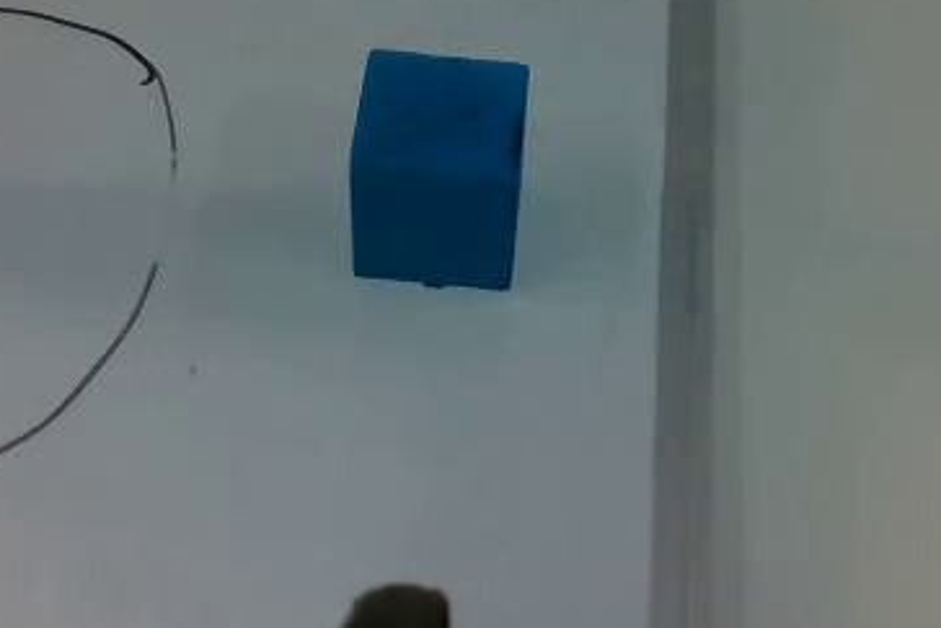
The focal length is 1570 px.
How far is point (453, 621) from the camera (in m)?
0.406
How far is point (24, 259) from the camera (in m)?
0.481
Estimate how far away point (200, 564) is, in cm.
41.4
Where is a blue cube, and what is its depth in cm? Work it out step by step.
Position in the image: (438, 169)
Endpoints: (424, 285), (447, 59)
Size in pixels = √((447 − 424)² + (285 − 59)²) = 227 px
Real size ≈ 6.8 cm
Distance from the camera = focal length × real size / size in pixels = 1570 × 6.8 / 227 = 47.0 cm
